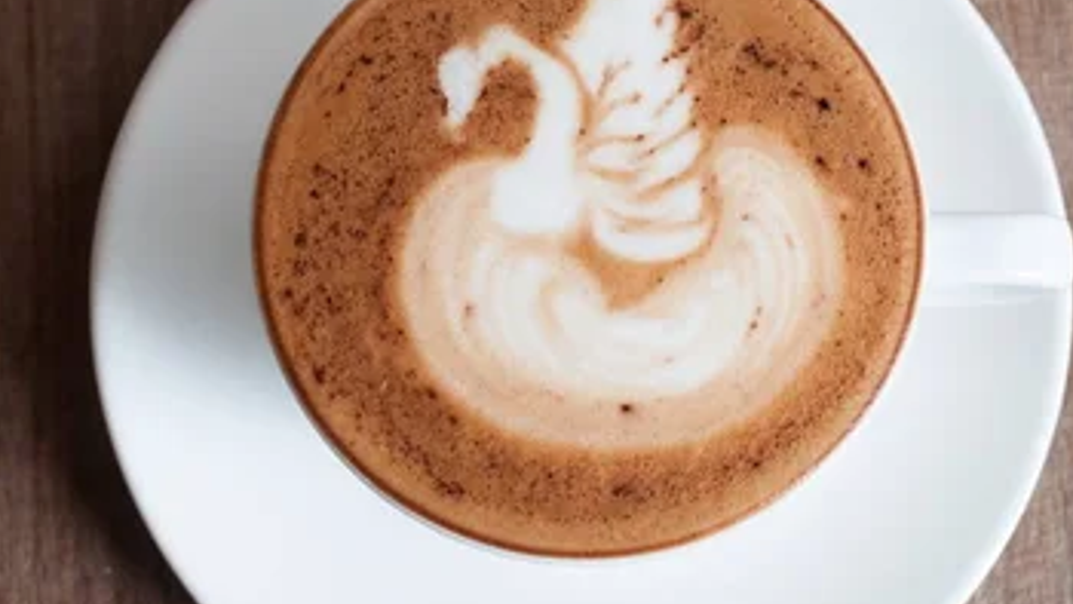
[request] What's the z-distance of the latte coffee from the camera?
[reply] 42.3 cm
